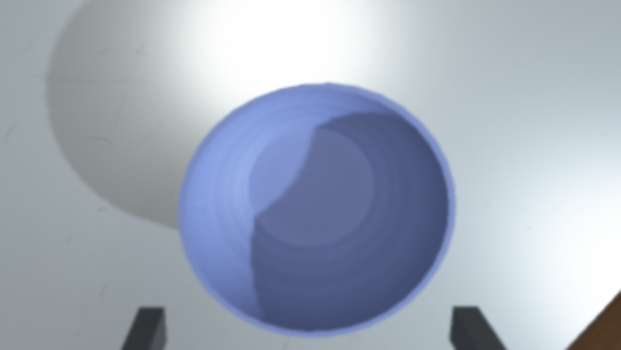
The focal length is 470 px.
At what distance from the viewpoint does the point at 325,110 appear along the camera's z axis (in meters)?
0.208

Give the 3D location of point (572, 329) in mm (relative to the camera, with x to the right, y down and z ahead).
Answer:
(142, 83, 278)

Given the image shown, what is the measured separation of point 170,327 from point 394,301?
0.123m

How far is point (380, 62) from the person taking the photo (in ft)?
0.708

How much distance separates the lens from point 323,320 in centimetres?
22.4

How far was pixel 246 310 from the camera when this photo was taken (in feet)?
0.704

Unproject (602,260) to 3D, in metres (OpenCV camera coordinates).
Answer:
(0.152, 0.044, 0.263)

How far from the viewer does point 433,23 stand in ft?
0.694

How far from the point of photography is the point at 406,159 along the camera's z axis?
214 mm

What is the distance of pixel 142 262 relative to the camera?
242mm

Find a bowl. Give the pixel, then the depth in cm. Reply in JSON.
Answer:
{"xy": [316, 209], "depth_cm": 23.5}

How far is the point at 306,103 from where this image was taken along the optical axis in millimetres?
201
